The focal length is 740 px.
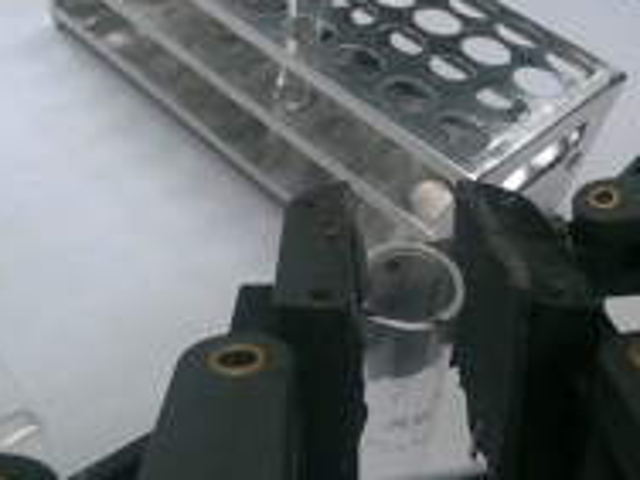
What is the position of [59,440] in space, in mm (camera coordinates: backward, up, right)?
(-221, -60, -78)

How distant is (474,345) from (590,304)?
21mm

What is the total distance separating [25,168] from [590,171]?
254 mm

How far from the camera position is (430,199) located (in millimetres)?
238

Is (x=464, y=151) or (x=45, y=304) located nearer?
(x=464, y=151)

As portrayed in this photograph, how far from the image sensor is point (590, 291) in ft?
0.261

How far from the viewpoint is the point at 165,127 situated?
0.328m

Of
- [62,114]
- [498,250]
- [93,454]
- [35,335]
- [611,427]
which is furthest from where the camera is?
[62,114]

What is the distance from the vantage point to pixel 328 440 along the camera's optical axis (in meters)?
0.081

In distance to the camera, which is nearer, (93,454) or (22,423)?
(22,423)

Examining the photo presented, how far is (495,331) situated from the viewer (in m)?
0.087

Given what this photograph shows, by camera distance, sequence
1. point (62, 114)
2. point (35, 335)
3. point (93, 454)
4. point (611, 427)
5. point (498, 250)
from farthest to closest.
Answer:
point (62, 114) → point (35, 335) → point (93, 454) → point (498, 250) → point (611, 427)

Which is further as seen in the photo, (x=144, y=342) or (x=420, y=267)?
(x=144, y=342)

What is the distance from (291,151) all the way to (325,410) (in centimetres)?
21.4

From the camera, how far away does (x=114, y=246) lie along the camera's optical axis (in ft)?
0.907

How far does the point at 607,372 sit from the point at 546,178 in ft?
0.724

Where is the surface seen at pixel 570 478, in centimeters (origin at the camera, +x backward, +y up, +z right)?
(-8.2, -2.7, 2.8)

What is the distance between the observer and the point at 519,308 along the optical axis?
0.262ft

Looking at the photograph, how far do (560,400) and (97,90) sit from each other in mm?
302

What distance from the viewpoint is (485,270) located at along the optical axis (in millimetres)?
92

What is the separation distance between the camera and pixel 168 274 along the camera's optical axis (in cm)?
27.2

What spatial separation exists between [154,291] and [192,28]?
0.111m

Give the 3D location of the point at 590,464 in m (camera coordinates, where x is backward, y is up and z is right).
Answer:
(-0.075, -0.023, 0.028)
